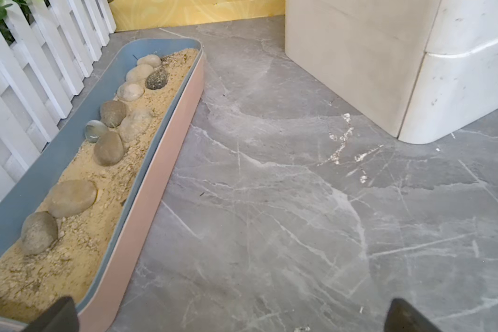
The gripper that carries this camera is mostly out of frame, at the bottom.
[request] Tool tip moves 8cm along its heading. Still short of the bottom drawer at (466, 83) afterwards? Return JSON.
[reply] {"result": true}
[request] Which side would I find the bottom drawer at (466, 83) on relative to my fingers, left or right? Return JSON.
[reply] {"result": "right"}
